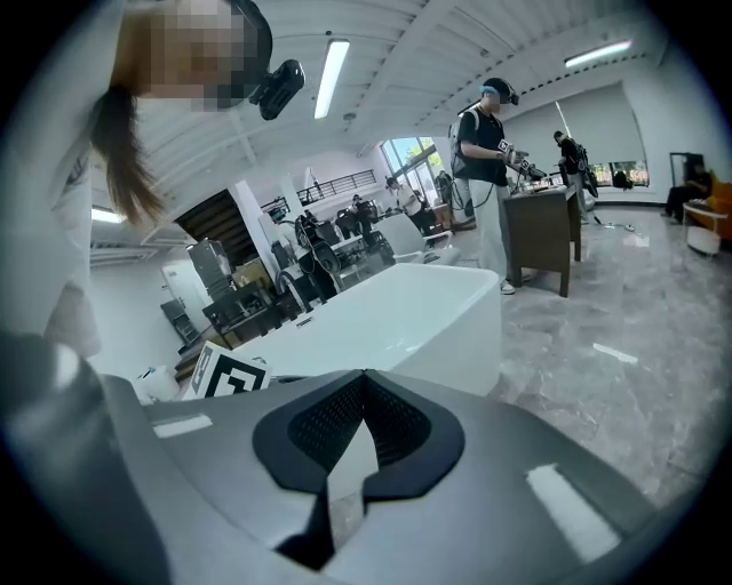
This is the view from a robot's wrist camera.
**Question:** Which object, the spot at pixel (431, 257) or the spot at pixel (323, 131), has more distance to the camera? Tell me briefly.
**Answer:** Looks like the spot at pixel (323, 131).

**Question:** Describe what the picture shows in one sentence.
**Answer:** Beyond a grey gripper with black textured fingers, a white tub sits on a shiny tiled floor in a large room with several people, desks and assorted equipment.

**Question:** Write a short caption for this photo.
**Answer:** A fisheye view past a gripper's dark jaws into a bright workshop where people are working with equipment.

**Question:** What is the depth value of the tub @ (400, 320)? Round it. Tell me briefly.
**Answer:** It's 1.1 m away.

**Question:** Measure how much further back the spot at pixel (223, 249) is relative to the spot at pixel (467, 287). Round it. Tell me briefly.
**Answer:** My estimate is 2.4 m.

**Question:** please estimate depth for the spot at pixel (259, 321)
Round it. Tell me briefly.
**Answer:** 2.7 m or so.

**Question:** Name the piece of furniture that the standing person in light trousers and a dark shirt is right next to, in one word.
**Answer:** Desk

